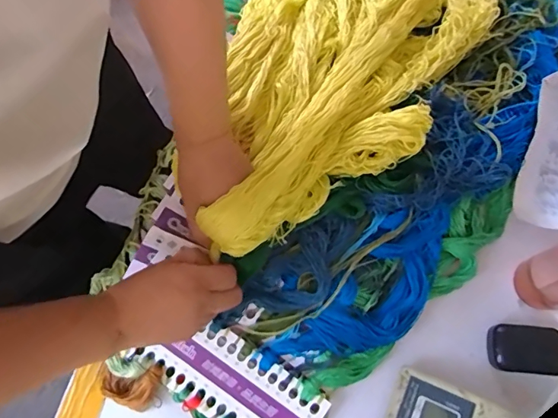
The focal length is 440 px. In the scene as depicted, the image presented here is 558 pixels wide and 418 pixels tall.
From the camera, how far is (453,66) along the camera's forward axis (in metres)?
0.555

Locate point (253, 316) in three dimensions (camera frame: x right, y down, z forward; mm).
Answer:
(-28, 119, 486)

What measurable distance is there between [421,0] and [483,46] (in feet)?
0.364

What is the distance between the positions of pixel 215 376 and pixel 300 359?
93mm

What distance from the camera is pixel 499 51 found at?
57.5 cm

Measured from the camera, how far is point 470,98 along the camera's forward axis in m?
0.559

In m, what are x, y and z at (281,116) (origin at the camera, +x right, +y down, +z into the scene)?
(0.002, -0.101, 0.482)

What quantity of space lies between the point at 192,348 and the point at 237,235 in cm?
15.4

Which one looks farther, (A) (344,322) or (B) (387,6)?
(B) (387,6)

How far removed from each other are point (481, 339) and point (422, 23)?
41.2 centimetres

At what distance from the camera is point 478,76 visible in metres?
0.565

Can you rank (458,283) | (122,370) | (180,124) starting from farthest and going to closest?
(458,283) > (122,370) > (180,124)

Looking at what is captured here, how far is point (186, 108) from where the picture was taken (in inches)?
15.15

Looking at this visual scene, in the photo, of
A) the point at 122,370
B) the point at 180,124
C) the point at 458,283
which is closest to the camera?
the point at 180,124

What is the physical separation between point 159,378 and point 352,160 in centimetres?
30.9

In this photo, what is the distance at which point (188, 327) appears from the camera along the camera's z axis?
16.38 inches

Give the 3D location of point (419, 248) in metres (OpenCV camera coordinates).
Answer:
(0.162, 0.046, 0.505)

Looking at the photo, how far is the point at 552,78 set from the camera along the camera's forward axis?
1.852ft

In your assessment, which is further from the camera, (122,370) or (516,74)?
(516,74)

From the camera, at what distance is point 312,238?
478mm

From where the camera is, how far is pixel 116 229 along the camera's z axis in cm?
82.8

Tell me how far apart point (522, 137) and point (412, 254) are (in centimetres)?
20.7

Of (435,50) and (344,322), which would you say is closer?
(344,322)
